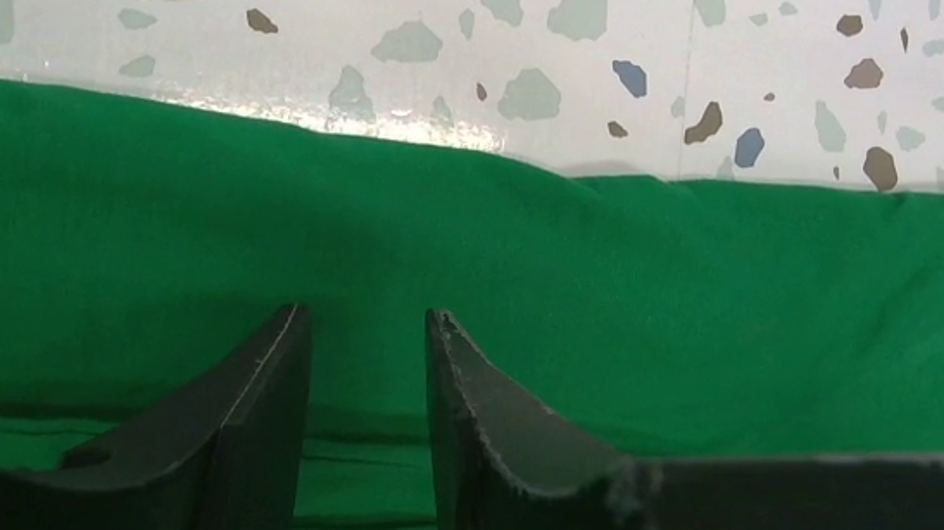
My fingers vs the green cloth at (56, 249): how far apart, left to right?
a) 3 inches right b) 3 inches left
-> b
